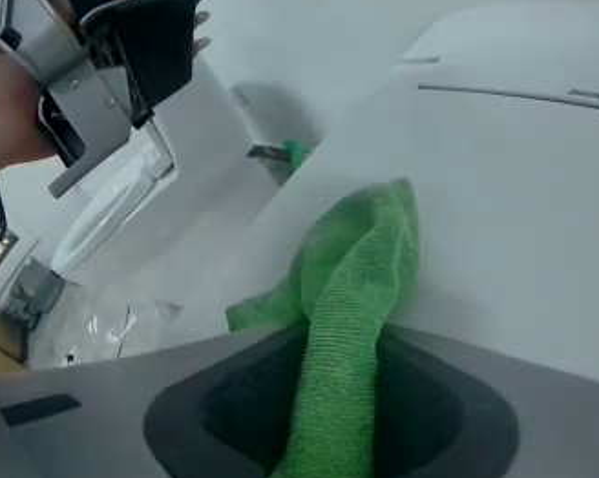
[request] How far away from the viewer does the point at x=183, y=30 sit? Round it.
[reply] 15 centimeters, roughly.
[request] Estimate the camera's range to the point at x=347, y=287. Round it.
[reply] Maybe 10 centimeters.
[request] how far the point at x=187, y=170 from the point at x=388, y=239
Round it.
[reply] The distance is about 70 centimeters.
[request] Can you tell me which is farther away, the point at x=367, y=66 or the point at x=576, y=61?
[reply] That would be the point at x=367, y=66.
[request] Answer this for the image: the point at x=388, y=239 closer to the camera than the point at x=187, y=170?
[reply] yep
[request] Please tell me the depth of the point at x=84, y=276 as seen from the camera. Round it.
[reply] 75 centimeters, roughly.
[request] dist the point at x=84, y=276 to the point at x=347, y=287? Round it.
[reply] The distance is about 92 centimeters.
